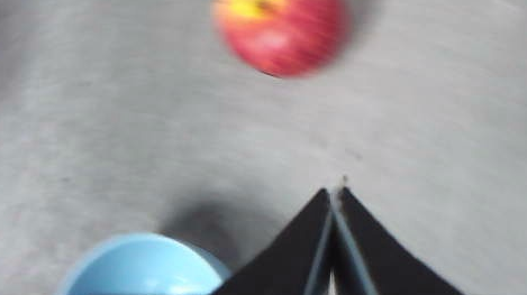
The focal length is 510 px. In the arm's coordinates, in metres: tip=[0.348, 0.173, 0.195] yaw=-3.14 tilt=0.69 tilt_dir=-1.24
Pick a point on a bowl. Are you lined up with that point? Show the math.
Bowl: pixel (139, 270)
Spot straight below the gripper: (410, 227)
Gap right in the picture ≈ -0.170 m
Gap up in the picture ≈ -0.028 m
Picture right, in the arm's axes = (cos(yaw), sin(yaw)) = (cos(-3.14), sin(-3.14)) = (-1.000, -0.002)
Picture up, in the arm's axes = (-sin(yaw), cos(yaw)) = (0.002, -1.000)
Move = gap right × picture right + gap up × picture up = -0.170 × (-1.000, -0.002) + (-0.028) × (0.002, -1.000) = (0.170, 0.028) m
Goal = tip + move = (0.348, 0.173) + (0.170, 0.028) = (0.518, 0.201) m
Distance to move = √(0.170² + 0.028²) = 0.172 m
Lined up (within 0.02 m)? 0.172 ≥ 0.02, so no
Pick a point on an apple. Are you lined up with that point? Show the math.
Apple: pixel (279, 11)
Spot straight below the gripper: (410, 227)
Gap right in the picture ≈ -0.063 m
Gap up in the picture ≈ 0.114 m
Picture right, in the arm's axes = (cos(yaw), sin(yaw)) = (cos(-3.14), sin(-3.14)) = (-1.000, -0.002)
Picture up, in the arm's axes = (-sin(yaw), cos(yaw)) = (0.002, -1.000)
Move = gap right × picture right + gap up × picture up = -0.063 × (-1.000, -0.002) + 0.114 × (0.002, -1.000) = (0.063, -0.114) m
Goal = tip + move = (0.348, 0.173) + (0.063, -0.114) = (0.411, 0.059) m
Distance to move = √(0.063² + (-0.114)²) = 0.130 m
Lined up (within 0.02 m)? 0.130 ≥ 0.02, so no
